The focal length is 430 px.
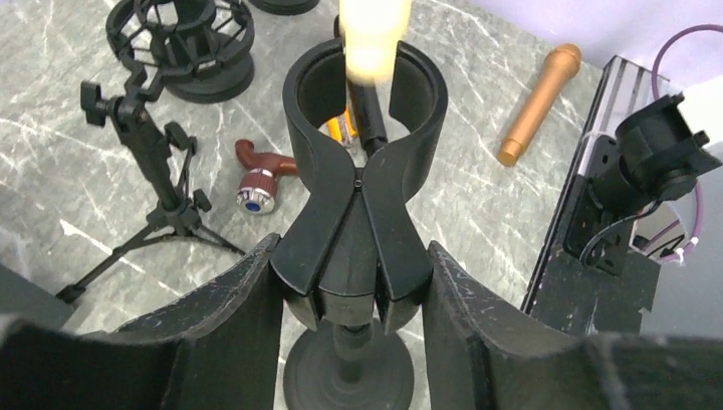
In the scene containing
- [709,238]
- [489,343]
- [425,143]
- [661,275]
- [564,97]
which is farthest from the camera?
[564,97]

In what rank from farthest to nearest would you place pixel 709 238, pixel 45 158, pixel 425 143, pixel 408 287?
pixel 709 238, pixel 45 158, pixel 425 143, pixel 408 287

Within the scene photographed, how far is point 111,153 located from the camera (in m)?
0.46

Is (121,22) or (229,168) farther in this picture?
(229,168)

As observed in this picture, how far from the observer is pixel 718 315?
18.60 inches

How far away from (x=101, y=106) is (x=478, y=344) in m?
0.27

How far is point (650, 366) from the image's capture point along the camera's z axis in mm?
33

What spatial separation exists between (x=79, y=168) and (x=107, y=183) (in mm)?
34

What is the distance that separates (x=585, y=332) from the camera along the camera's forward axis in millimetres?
438

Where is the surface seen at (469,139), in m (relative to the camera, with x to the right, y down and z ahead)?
(0.137, -0.083, 0.543)

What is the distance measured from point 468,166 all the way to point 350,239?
0.42 meters

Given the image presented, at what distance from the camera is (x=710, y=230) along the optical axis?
0.53 m

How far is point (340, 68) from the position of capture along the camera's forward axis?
0.542ft

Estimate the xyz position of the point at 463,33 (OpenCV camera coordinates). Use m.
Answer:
(0.154, -0.258, 0.642)

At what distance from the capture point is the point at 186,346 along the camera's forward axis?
0.07 metres

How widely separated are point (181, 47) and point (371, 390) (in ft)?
0.99

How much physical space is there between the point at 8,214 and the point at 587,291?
58.3cm

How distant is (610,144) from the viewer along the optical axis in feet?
1.85

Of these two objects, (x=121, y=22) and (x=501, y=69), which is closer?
(x=121, y=22)

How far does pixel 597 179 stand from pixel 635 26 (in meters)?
0.29

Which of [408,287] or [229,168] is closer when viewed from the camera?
[408,287]

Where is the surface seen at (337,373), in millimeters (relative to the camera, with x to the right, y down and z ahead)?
(-20, 144, 375)

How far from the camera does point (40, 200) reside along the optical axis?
0.42m
